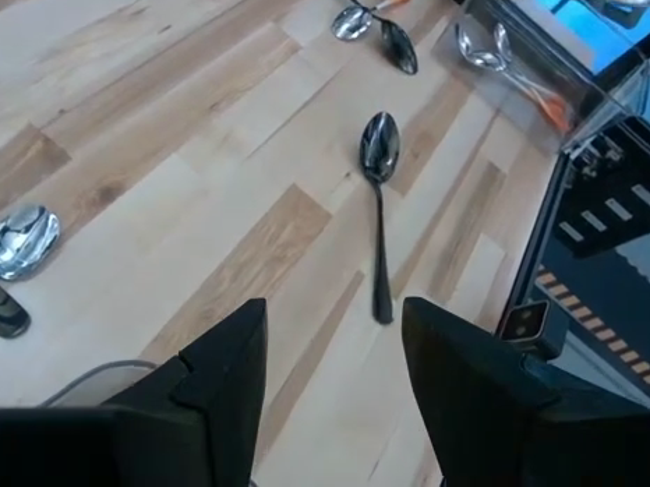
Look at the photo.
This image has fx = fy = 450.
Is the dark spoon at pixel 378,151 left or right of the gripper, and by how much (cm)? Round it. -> Around 7 centimetres right.
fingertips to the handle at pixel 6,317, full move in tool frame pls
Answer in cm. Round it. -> It's 19 centimetres left, 8 centimetres down and 14 centimetres forward.
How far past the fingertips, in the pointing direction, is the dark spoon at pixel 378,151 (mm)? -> 341 millimetres from the fingertips.
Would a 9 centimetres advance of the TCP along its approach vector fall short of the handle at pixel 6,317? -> Yes
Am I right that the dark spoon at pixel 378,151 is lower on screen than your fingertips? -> No.
